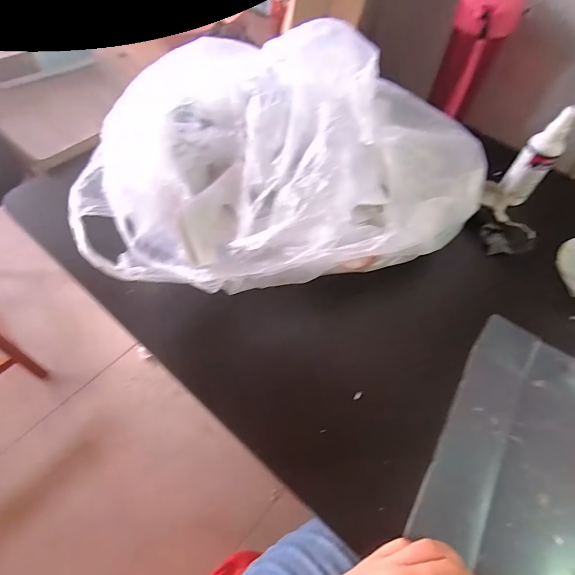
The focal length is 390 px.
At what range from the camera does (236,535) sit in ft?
3.392

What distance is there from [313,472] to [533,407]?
1.045 feet

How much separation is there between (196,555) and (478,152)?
1.110 metres

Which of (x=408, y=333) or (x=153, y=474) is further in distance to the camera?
(x=153, y=474)

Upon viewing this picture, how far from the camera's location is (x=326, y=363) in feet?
2.017

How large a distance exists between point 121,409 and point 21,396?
0.251 metres

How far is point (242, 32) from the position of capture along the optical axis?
710mm

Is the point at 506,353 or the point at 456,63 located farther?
the point at 456,63

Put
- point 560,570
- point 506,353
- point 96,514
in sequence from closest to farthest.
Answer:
point 560,570 < point 506,353 < point 96,514

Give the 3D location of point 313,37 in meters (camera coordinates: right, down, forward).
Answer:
(0.025, -0.238, 0.375)

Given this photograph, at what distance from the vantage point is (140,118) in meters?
0.411

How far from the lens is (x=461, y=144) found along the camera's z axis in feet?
1.415

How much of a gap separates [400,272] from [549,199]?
0.820 feet

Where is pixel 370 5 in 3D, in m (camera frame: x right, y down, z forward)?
(0.129, -0.434, 0.608)

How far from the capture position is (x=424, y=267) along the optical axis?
1.840 feet

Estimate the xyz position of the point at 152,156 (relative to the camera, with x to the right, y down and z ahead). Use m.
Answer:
(-0.148, -0.144, 0.429)

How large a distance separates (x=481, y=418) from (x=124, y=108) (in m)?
0.472

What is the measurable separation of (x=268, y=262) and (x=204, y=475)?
0.922 metres

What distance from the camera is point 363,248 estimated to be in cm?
35.3

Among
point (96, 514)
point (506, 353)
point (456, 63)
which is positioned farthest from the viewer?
point (96, 514)

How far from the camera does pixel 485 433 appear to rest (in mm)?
369

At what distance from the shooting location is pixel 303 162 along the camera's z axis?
34.9 cm
